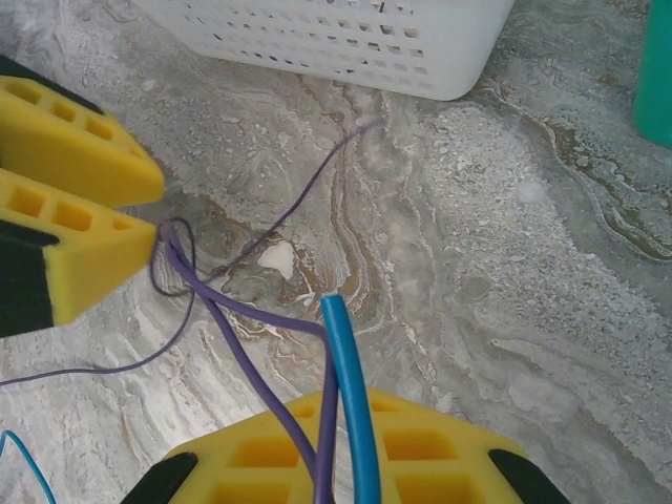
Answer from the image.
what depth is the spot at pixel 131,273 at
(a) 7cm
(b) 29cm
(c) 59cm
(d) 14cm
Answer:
(d)
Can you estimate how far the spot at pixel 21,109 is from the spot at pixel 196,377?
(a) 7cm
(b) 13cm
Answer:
(b)
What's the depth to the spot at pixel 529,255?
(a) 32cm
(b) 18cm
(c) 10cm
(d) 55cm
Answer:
(b)
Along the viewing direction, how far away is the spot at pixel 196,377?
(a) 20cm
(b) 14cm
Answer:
(a)
